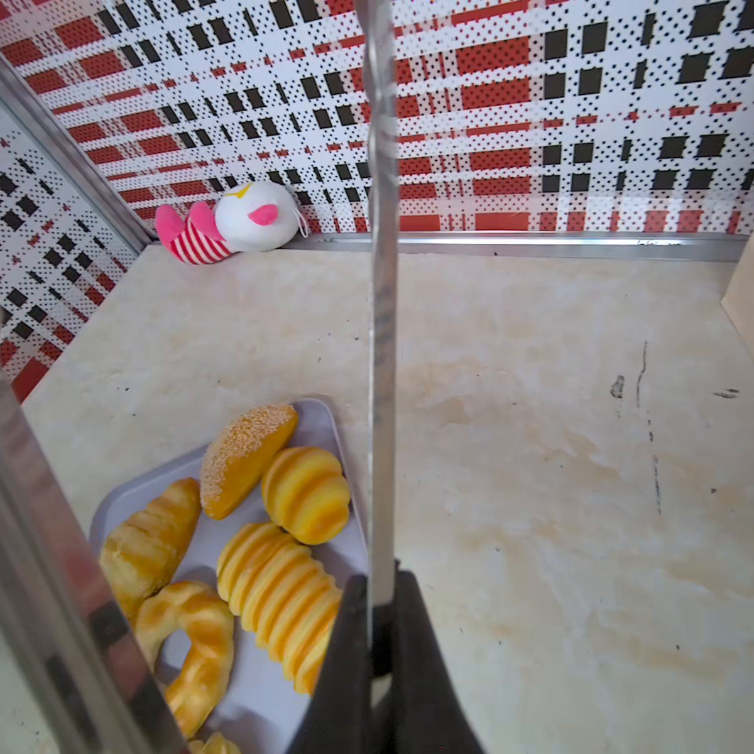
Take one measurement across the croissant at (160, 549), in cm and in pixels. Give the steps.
Physical size ~ 5.9 cm
Endpoints: (127, 520), (178, 565)
Size in the image = sqrt((178 - 127)**2 + (565 - 520)**2) = 68 px
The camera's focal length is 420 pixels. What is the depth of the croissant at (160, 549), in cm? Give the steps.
Depth = focal length * physical size / size in the image = 420 * 5.9 / 68 = 36.4 cm
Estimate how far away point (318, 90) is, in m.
0.474
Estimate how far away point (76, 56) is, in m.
0.527
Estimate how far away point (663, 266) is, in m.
0.416
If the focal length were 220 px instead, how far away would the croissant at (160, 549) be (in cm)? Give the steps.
Depth = focal length * physical size / size in the image = 220 * 5.9 / 68 = 19.1 cm
